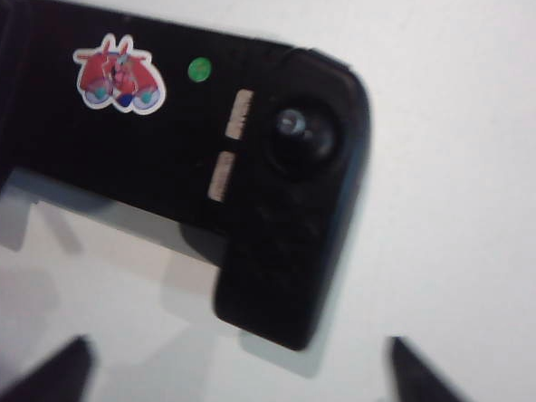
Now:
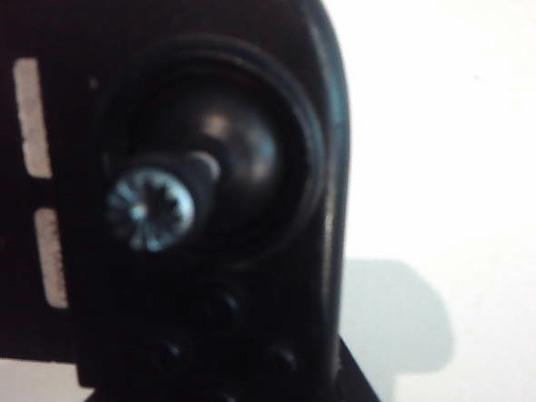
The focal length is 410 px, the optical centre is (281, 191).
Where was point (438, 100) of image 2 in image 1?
[468, 130]
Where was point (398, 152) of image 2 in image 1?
[441, 155]
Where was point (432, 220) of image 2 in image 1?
[454, 201]
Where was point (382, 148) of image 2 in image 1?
[432, 152]
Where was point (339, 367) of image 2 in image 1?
on the gripper
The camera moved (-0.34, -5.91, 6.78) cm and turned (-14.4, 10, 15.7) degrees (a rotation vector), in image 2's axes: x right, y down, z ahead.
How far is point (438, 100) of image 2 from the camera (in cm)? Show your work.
Same point in image 1: (468, 130)
Lens distortion: small
With the camera's turn undone = (468, 130) rotated by (14.4, -10, -15.7) degrees = (362, -15)
Parallax in y = -15 - 100 = -115 px
Pixels from centre = -15 - 191 = -206 px
Depth = (focal length × move down - pixels from centre × move ahead) / parallax = (410 × (-5.91) - (-206) × 6.78) / (-115) = (-2423.1 - (-1396.68)) / (-115) = -1026.42 / (-115) = 8.9 cm
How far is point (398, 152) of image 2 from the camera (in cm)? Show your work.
Same point in image 1: (441, 155)
Lens distortion: small
With the camera's turn undone = (441, 155) rotated by (14.4, -10, -15.7) degrees = (341, 18)
Parallax in y = 18 - 152 = -134 px
Pixels from centre = 18 - 191 = -173 px
Depth = (focal length × move down - pixels from centre × move ahead) / parallax = (410 × (-5.91) - (-173) × 6.78) / (-134) = (-2423.1 - (-1172.94)) / (-134) = -1250.16 / (-134) = 9.3 cm
